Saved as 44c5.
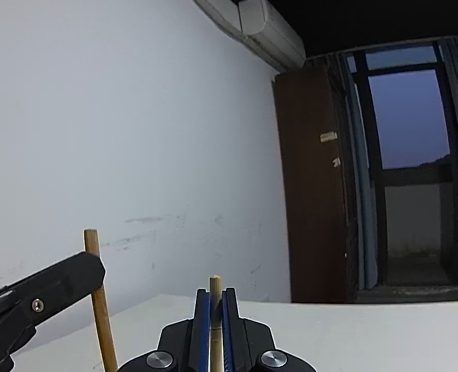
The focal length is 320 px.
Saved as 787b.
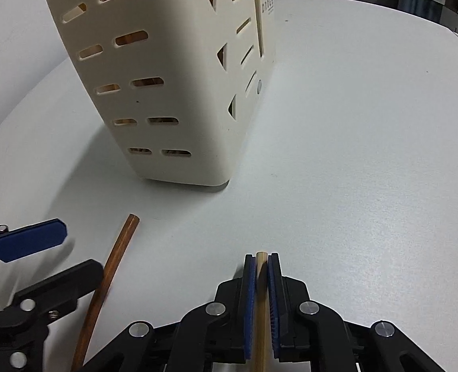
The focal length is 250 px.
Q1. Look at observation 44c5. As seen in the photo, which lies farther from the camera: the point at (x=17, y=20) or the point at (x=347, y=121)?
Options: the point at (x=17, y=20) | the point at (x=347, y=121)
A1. the point at (x=347, y=121)

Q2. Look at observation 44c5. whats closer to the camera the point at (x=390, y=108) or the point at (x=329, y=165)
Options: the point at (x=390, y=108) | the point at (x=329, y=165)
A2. the point at (x=329, y=165)

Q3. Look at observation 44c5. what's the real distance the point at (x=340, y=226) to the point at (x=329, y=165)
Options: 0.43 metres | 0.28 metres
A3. 0.43 metres

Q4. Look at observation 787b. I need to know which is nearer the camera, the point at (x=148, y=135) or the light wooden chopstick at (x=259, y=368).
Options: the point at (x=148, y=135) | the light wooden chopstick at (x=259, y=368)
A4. the light wooden chopstick at (x=259, y=368)

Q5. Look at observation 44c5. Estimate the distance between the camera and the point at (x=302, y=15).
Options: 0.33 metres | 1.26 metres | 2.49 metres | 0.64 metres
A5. 2.49 metres

